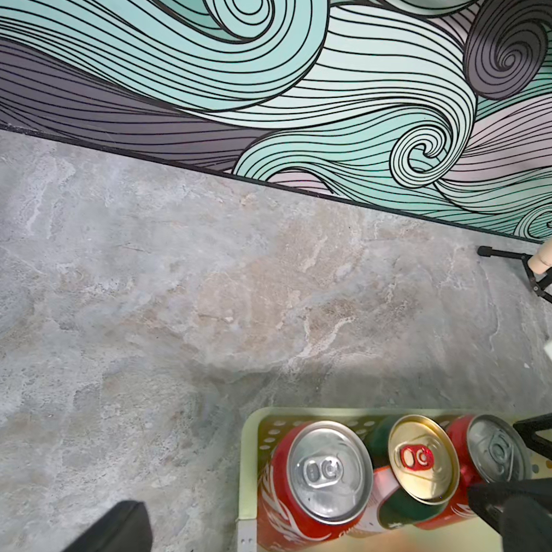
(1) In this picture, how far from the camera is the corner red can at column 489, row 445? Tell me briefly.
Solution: The corner red can at column 489, row 445 lies at roughly 26.4 cm from the camera.
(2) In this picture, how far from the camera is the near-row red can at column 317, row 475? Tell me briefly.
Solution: The near-row red can at column 317, row 475 lies at roughly 21.2 cm from the camera.
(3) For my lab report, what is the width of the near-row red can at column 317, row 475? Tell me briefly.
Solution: The near-row red can at column 317, row 475 has a width of 6.7 cm.
